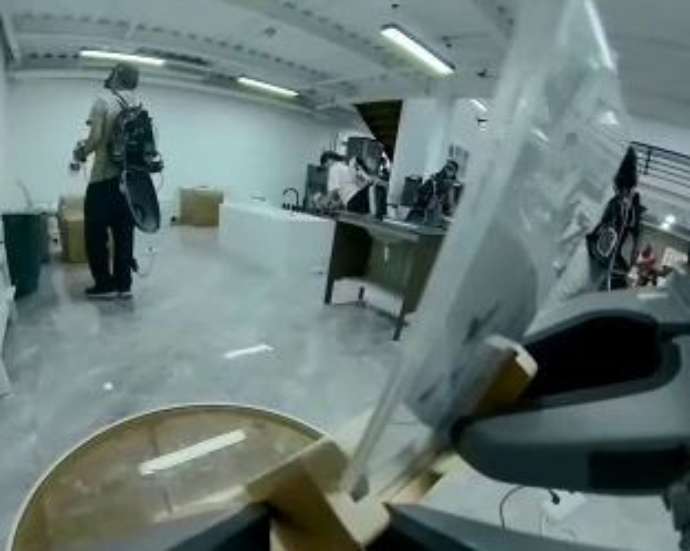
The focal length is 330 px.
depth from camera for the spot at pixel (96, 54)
approx. 3.40m
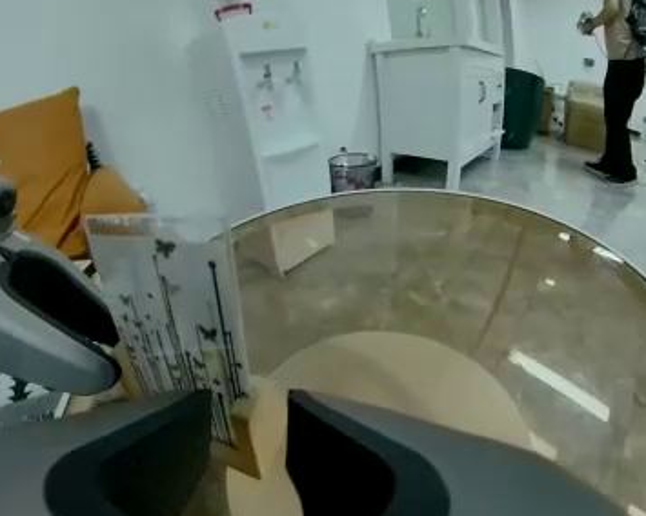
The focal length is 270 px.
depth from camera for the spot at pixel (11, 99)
approx. 0.37m
